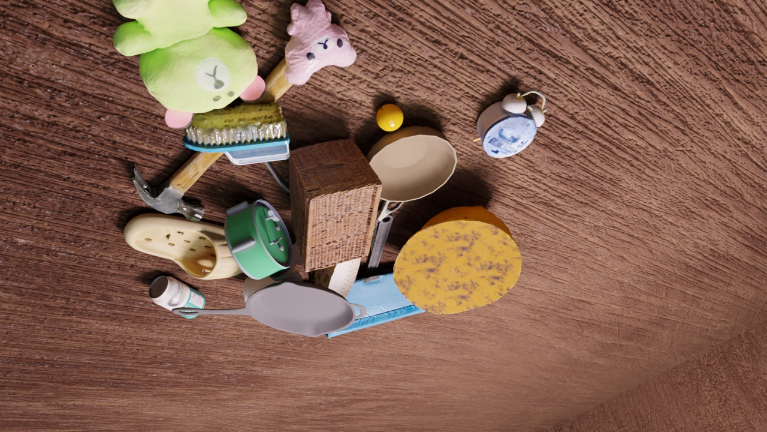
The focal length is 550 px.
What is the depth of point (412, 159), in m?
0.865
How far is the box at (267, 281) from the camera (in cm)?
105.1
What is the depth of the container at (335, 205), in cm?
87.4
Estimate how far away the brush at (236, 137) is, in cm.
73.4
